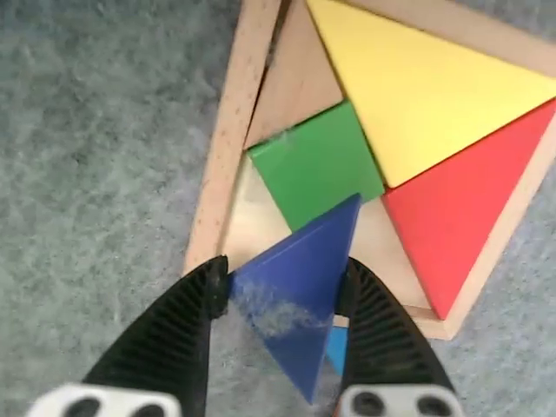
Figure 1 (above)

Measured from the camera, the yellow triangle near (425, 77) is 0.125 m away.
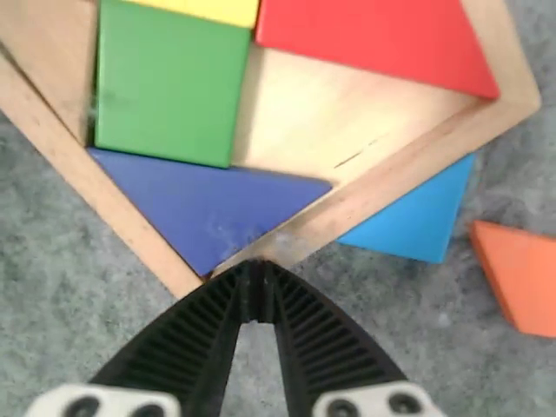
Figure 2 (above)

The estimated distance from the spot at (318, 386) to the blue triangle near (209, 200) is 0.058 m.
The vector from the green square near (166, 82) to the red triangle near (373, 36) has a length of 0.055 m.
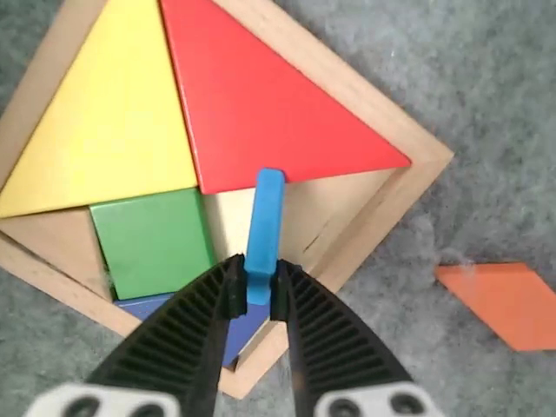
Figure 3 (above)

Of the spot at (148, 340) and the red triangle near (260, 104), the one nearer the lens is the spot at (148, 340).
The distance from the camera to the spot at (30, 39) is 0.122 m.
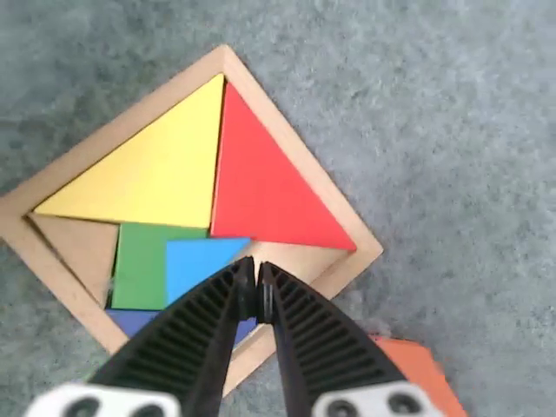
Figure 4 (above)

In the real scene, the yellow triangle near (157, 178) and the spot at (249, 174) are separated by 0.039 m, point to point.
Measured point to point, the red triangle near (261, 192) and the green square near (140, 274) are 0.062 m apart.
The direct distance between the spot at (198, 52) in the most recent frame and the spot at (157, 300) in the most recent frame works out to 0.112 m.
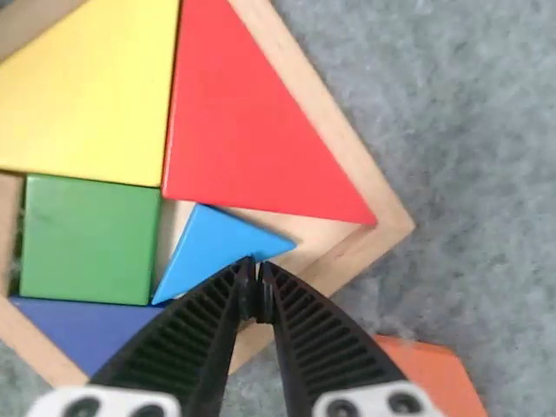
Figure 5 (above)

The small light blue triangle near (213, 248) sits 0.124 m from the camera.
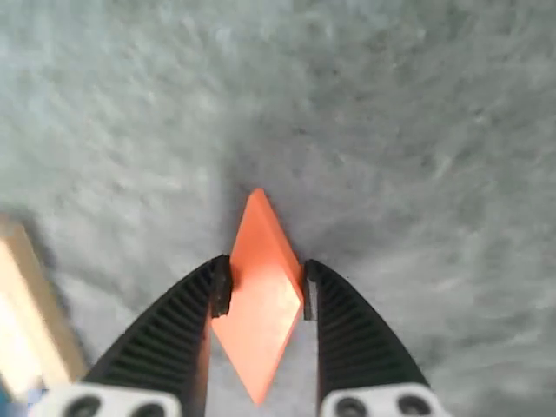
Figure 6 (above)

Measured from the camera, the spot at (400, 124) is 0.108 m away.
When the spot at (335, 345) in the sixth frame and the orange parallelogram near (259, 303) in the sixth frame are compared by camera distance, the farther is the orange parallelogram near (259, 303) in the sixth frame.
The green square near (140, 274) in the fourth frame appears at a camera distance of 0.165 m.
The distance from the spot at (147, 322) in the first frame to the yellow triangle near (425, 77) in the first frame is 0.108 m.
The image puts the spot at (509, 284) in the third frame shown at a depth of 0.140 m.
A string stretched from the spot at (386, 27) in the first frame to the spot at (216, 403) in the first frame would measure 0.167 m.
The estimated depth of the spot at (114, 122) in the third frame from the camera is 0.121 m.
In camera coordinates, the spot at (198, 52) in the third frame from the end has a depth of 0.179 m.
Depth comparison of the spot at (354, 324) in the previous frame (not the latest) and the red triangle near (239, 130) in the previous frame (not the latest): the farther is the red triangle near (239, 130) in the previous frame (not the latest).
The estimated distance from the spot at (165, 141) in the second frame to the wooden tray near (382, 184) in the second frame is 0.063 m.
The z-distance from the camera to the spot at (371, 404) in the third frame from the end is 0.072 m.
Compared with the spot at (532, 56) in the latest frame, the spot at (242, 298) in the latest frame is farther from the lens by 0.026 m.
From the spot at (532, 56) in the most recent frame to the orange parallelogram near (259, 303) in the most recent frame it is 0.102 m.
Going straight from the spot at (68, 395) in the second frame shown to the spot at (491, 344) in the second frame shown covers 0.138 m.
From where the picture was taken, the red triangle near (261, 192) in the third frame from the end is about 0.176 m away.
